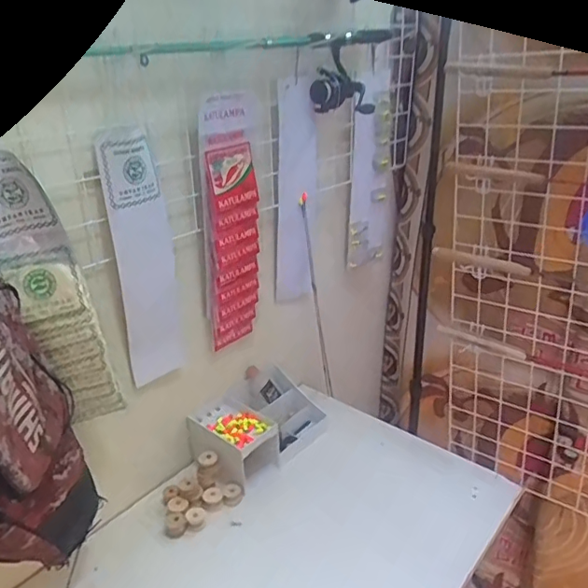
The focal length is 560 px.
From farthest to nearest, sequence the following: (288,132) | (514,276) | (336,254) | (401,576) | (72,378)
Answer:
(336,254)
(514,276)
(288,132)
(401,576)
(72,378)

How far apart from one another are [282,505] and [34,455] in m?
0.447

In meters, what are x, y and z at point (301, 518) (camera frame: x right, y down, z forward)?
(0.011, 0.368, 0.913)

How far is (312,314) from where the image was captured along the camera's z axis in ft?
3.693

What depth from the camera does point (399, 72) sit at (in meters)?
1.147

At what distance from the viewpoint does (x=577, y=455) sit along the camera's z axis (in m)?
1.158

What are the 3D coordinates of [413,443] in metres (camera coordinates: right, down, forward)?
(0.220, 0.277, 1.029)

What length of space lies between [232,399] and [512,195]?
0.644 m

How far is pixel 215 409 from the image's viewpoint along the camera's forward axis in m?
1.017

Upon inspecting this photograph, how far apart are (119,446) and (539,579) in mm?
1061

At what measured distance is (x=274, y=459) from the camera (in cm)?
98.5

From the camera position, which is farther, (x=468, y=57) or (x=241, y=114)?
(x=468, y=57)

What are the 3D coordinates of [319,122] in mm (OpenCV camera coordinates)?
(46, -310, 1006)

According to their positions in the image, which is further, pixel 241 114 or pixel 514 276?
pixel 514 276

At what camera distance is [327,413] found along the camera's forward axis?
3.571 ft

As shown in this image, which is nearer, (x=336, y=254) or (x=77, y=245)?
(x=77, y=245)

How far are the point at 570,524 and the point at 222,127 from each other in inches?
44.21

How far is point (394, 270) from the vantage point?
4.568 feet

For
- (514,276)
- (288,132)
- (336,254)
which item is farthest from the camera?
(336,254)

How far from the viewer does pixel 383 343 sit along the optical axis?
1472 millimetres

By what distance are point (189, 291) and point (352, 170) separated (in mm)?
441

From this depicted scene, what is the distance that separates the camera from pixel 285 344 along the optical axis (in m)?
1.120

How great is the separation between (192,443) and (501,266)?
0.675 metres
